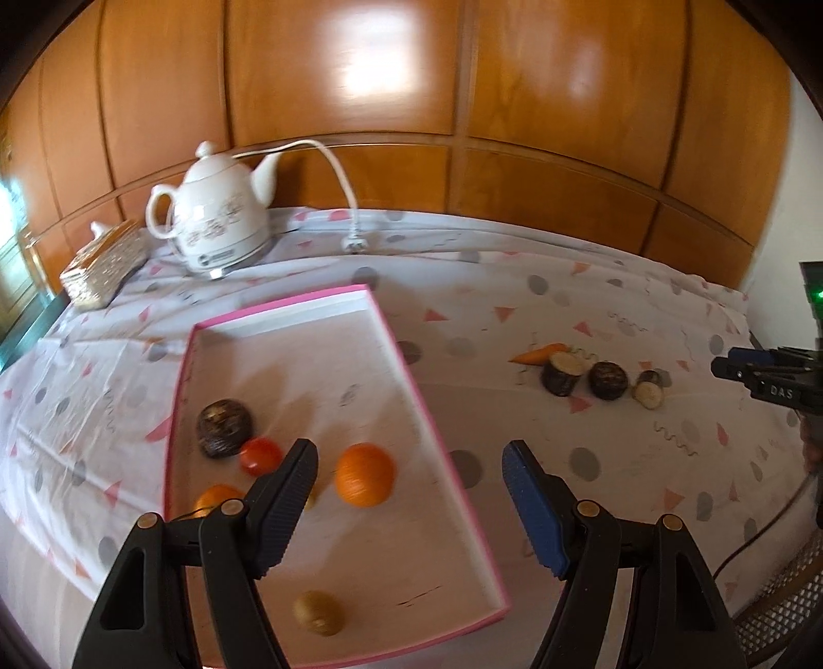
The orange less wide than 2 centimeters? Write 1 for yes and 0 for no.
0

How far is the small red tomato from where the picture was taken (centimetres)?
18.6

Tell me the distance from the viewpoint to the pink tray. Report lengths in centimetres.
27.6

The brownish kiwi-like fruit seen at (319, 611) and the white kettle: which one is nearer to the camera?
brownish kiwi-like fruit

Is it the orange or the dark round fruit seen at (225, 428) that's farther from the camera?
dark round fruit

